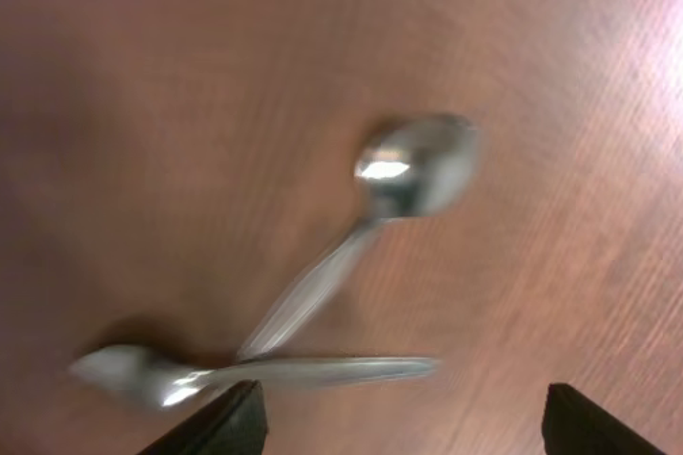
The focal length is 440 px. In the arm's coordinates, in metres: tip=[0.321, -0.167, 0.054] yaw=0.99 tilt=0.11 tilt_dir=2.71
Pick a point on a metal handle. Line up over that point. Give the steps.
Metal handle: at (313, 289)
Spot straight below the gripper: (402, 286)
Offset right in the picture ≈ -0.031 m
Offset up in the picture ≈ -0.001 m
Picture right, in the arm's axes = (cos(yaw), sin(yaw)) = (cos(0.99), sin(0.99)) = (0.549, 0.836)
Picture up, in the arm's axes = (-sin(yaw), cos(yaw)) = (-0.836, 0.549)
Move = offset right × picture right + offset up × picture up = -0.031 × (0.549, 0.836) + (-0.001) × (-0.836, 0.549) = (-0.016, -0.026) m
Target = tip + move = (0.321, -0.167) + (-0.016, -0.026) = (0.305, -0.193) m
Length of the move = √((-0.016)² + (-0.026)²) = 0.031 m
Lined up to begin with (within 0.02 m)? 0.031 ≥ 0.02, so no
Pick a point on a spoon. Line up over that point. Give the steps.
Spoon: at (416, 164)
Spot straight below the gripper: (402, 286)
Offset right in the picture ≈ 0.004 m
Offset up in the picture ≈ 0.042 m
Picture right, in the arm's axes = (cos(yaw), sin(yaw)) = (cos(0.99), sin(0.99)) = (0.549, 0.836)
Picture up, in the arm's axes = (-sin(yaw), cos(yaw)) = (-0.836, 0.549)
Move = offset right × picture right + offset up × picture up = 0.004 × (0.549, 0.836) + 0.042 × (-0.836, 0.549) = (-0.033, 0.026) m
Target = tip + move = (0.321, -0.167) + (-0.033, 0.026) = (0.288, -0.141) m
Length of the move = √((-0.033)² + 0.026²) = 0.042 m
Lined up to begin with (within 0.02 m)? 0.042 ≥ 0.02, so no
